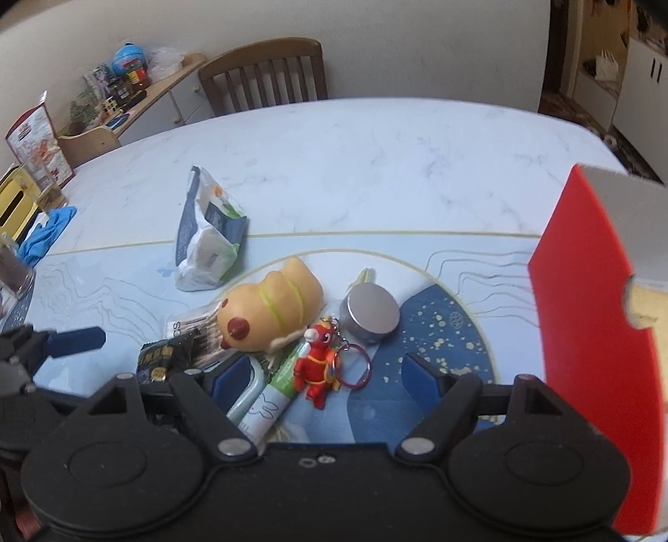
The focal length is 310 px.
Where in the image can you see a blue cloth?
[46,238]

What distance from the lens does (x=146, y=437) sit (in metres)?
0.052

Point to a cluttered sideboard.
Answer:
(138, 88)

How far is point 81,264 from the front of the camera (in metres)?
0.334

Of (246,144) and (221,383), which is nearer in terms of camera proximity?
(221,383)

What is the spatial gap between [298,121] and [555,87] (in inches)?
119.57

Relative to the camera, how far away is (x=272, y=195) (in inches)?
12.79

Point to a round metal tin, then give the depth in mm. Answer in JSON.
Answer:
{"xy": [370, 311], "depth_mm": 203}

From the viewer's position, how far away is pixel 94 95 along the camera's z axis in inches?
25.55

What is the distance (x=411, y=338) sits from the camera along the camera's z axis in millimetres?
212

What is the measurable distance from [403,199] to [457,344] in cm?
15.5

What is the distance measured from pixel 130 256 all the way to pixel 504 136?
50.1cm

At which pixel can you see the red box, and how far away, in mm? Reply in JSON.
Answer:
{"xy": [585, 313], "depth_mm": 134}

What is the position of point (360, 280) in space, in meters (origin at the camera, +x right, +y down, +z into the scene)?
(0.025, -0.004, 0.246)

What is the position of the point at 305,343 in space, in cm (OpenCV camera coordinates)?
(-1.4, 3.8, 20.0)

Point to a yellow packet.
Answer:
(647, 304)

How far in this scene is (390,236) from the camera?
26.6 cm

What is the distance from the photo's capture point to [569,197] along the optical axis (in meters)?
0.149

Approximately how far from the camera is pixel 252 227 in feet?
0.991

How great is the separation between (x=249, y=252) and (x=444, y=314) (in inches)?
7.06

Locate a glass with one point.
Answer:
(15, 271)

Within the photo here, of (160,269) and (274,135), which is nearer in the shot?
(160,269)

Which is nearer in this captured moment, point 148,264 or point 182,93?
point 148,264
